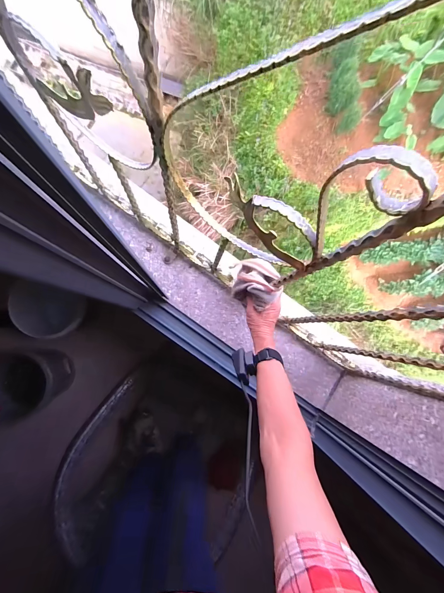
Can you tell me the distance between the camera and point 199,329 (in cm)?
75.0

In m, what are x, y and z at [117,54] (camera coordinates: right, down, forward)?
(-0.097, -0.224, 0.246)

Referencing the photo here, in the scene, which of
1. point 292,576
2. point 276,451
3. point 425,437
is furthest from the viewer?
point 425,437

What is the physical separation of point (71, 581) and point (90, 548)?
0.238 ft

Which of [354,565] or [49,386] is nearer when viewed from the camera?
[354,565]

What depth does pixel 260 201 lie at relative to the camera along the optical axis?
0.31 meters

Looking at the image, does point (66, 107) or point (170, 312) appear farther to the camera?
point (170, 312)

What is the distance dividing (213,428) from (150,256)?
707mm

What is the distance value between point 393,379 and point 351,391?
0.15m

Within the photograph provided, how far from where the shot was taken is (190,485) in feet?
3.15

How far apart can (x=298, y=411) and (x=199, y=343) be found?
375mm

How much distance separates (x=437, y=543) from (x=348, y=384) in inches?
16.02

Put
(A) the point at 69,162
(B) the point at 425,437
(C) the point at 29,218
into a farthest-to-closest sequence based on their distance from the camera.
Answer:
(A) the point at 69,162 → (B) the point at 425,437 → (C) the point at 29,218

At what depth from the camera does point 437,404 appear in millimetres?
495

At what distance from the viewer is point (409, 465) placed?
471 mm

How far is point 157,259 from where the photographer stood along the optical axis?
779mm

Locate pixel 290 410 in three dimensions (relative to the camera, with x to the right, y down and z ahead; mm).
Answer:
(109, 182, 424)

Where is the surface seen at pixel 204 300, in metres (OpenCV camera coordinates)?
(-0.052, 0.010, 0.783)

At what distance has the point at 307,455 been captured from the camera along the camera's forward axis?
37.0 cm

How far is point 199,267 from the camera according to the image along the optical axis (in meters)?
0.79

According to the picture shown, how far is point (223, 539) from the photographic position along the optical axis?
2.617 ft

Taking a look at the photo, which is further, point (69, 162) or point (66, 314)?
point (66, 314)

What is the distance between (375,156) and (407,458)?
0.55 meters
